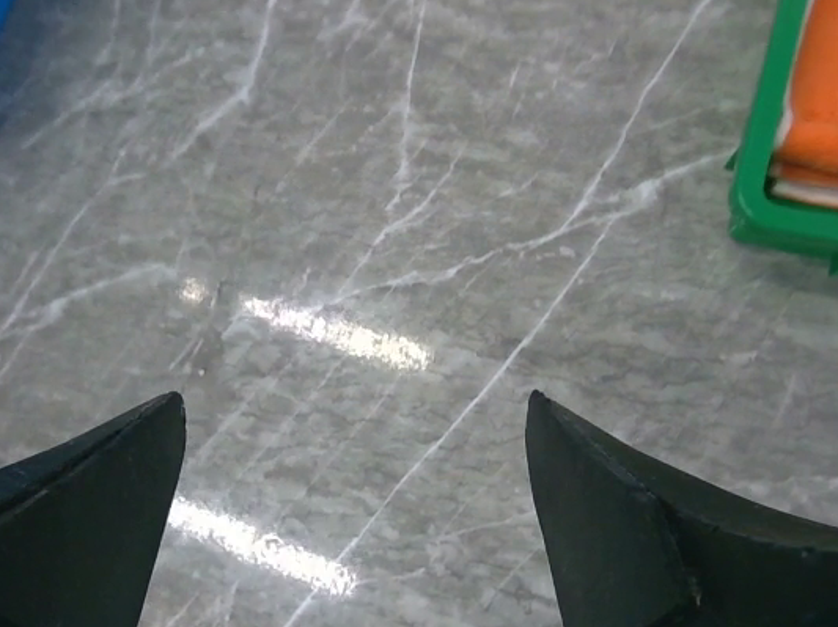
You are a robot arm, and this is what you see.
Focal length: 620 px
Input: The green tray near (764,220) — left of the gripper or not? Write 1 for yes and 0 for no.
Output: 0
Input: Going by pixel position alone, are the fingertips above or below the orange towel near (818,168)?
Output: Below
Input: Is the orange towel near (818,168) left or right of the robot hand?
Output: Right
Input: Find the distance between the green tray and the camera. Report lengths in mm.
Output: 272 mm
